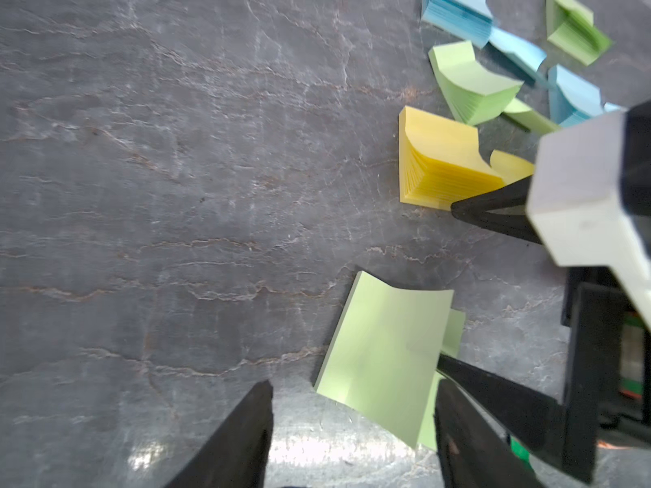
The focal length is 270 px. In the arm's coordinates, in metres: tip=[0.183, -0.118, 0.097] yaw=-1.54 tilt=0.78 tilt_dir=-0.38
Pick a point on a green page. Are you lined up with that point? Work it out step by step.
Green page: pixel (378, 368)
Going straight down, the gripper lands at: (297, 357)
Gap right in the image: about 0.047 m
Gap up in the image: about -0.005 m
Image right, in the arm's axes = (cos(yaw), sin(yaw)) = (cos(-1.54), sin(-1.54)) = (0.031, -1.000)
Image up, in the arm's axes = (-sin(yaw), cos(yaw)) = (1.000, 0.031)
Move = gap right * image right + gap up * image up = 0.047 * (0.031, -1.000) + (-0.005) * (1.000, 0.031) = (-0.004, -0.047) m
Target = tip + move = (0.183, -0.118) + (-0.004, -0.047) = (0.179, -0.165) m
Distance to move = sqrt((-0.004)^2 + (-0.047)^2) = 0.047 m
Lined up (within 0.02 m)? 0.047 >= 0.02, so no
